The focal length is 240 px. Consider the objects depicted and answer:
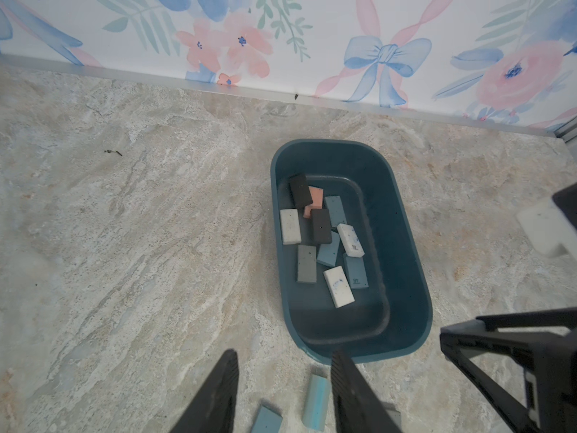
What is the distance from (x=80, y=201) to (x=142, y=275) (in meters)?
0.12

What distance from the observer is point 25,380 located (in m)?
0.22

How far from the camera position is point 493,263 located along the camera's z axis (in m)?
0.38

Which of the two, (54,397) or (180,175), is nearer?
(54,397)

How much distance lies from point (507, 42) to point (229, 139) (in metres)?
0.48

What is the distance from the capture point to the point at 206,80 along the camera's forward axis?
429 mm

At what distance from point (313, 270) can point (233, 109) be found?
0.893 feet

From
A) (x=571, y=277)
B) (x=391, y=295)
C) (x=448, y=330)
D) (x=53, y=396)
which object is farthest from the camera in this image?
(x=571, y=277)

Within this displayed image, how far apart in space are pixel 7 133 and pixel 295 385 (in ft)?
1.52

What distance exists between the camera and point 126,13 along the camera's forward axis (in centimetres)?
34.3

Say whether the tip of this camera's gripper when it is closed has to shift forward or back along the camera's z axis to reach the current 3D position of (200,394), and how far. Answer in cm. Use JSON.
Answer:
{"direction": "back", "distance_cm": 2.5}

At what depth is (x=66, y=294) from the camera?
0.840 ft

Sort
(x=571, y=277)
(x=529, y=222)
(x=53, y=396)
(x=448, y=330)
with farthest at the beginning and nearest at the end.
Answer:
(x=571, y=277)
(x=53, y=396)
(x=448, y=330)
(x=529, y=222)

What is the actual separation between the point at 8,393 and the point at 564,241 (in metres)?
0.44

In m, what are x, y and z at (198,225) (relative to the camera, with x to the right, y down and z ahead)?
(-0.116, 0.011, 0.312)

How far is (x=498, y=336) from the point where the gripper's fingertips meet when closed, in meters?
0.15

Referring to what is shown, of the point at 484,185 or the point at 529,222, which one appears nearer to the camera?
the point at 529,222

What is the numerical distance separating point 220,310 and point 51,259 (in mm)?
193

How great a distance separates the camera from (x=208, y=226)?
0.31 meters

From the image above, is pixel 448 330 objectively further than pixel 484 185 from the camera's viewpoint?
No

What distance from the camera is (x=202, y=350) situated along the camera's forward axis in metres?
0.26

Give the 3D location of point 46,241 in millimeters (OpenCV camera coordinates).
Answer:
(-274, 26, 272)

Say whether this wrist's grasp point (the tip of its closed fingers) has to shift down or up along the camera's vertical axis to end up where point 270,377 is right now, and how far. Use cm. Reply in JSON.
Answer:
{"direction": "down", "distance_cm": 11.2}

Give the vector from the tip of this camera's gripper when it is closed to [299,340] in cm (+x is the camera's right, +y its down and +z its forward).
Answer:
(1.1, 5.4, 12.6)

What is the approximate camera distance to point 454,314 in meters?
0.33

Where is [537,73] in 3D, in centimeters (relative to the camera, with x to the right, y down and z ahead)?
(46.3, -24.9, 45.8)

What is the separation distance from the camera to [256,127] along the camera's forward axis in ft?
1.29
